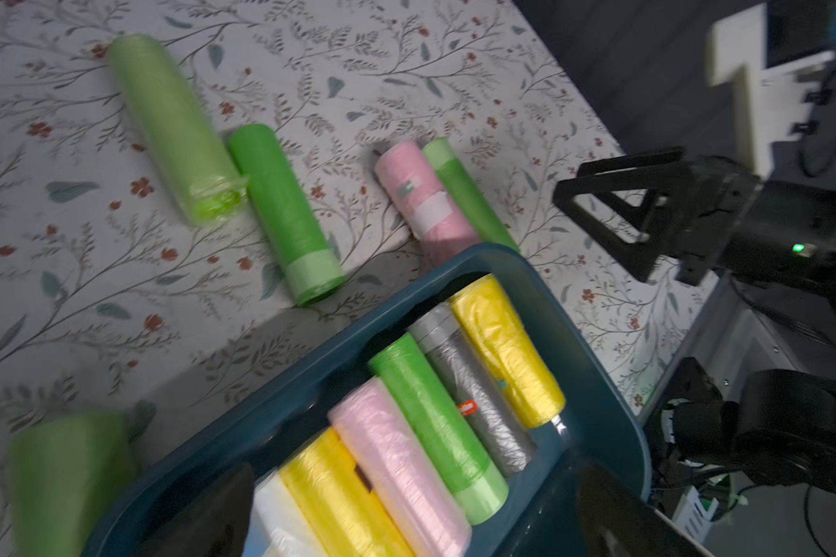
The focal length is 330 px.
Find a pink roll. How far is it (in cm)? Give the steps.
Pixel: (366, 418)
Opposite edges: (377, 495), (430, 461)
Size in the image = sqrt((430 - 377)**2 + (495 - 461)**2) = 63 px
Physical size ~ 4.3 cm
Distance from the camera = focal length * physical size / size in the image = 330 * 4.3 / 63 = 22.5 cm
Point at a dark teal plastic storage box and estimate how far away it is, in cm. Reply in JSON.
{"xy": [526, 546], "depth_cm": 28.6}
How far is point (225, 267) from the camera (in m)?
0.278
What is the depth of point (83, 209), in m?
0.255
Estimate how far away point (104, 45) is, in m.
0.295
